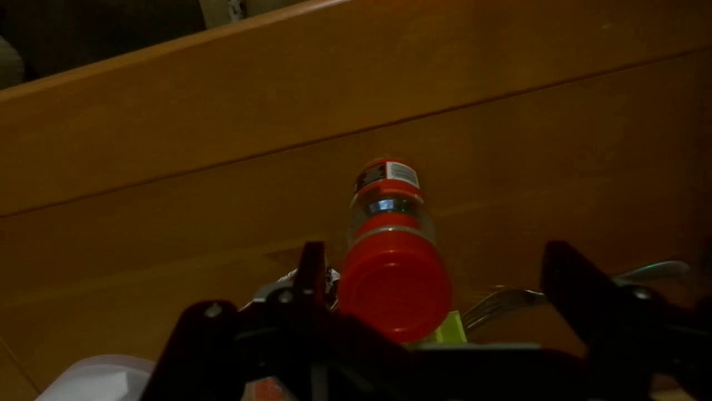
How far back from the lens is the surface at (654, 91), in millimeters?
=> 269 millimeters
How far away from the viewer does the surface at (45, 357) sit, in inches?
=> 15.8 inches
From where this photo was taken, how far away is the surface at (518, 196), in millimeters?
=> 305 millimeters
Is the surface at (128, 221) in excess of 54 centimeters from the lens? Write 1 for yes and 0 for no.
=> 0
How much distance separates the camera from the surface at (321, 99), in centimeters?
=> 28.2 centimeters
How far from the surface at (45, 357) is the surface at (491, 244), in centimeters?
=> 43.7 centimeters
